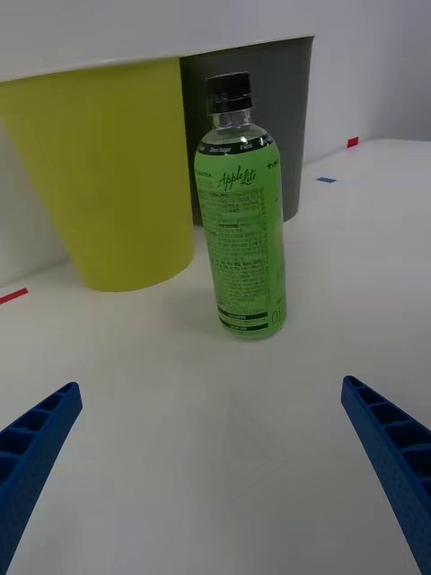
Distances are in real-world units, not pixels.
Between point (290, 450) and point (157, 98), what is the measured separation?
31.9 cm

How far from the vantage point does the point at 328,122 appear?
0.766m

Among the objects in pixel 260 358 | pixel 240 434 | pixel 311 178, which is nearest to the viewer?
pixel 240 434

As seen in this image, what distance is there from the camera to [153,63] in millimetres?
312

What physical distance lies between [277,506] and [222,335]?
159 mm

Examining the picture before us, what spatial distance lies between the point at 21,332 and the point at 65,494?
0.707 ft

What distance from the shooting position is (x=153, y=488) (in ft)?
0.681

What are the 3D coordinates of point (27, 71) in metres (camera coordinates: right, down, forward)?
(-0.223, -0.260, 0.417)

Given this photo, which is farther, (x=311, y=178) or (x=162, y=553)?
(x=311, y=178)

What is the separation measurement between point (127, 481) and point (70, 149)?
277 millimetres

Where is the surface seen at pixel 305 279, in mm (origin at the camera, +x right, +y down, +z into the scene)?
(100, -10, 388)

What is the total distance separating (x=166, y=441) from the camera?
23.5 cm

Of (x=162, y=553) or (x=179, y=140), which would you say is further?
(x=179, y=140)

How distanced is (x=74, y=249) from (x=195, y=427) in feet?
0.855

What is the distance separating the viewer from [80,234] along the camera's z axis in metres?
0.382

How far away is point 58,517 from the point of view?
0.203 m

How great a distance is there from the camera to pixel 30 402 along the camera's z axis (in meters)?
0.288

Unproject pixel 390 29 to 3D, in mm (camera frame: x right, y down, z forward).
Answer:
(386, -570, 767)

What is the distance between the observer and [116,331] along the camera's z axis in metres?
0.356

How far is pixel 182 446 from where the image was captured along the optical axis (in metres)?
0.230

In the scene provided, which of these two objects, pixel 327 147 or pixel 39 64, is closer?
pixel 39 64

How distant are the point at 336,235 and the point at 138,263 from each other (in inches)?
10.21

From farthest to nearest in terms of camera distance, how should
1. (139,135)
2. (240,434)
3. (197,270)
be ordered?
1. (197,270)
2. (139,135)
3. (240,434)
